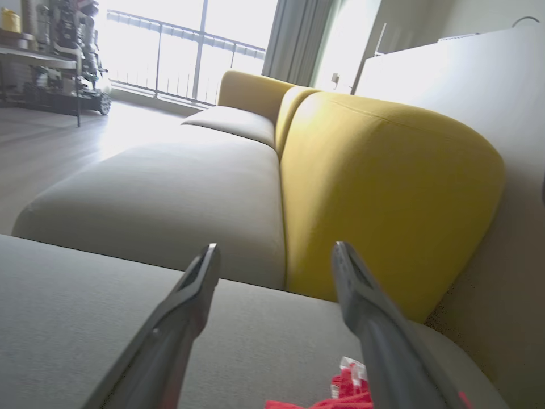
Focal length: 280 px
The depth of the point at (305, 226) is 22.2 inches.
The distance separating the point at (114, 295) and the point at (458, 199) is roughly 20.4 inches.
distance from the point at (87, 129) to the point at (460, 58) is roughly 89.9 inches
